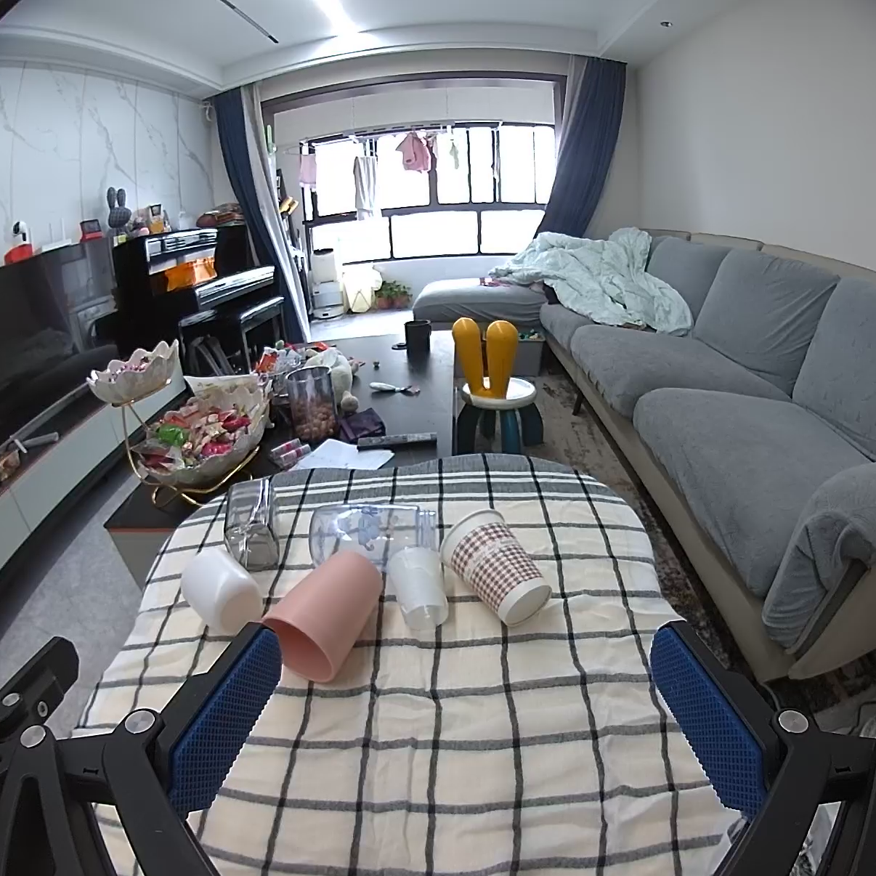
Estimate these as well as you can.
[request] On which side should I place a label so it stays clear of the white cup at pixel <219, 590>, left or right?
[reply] right
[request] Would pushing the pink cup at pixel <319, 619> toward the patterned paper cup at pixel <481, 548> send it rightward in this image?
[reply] yes
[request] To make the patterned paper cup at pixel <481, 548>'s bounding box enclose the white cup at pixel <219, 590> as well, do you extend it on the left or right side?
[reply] left
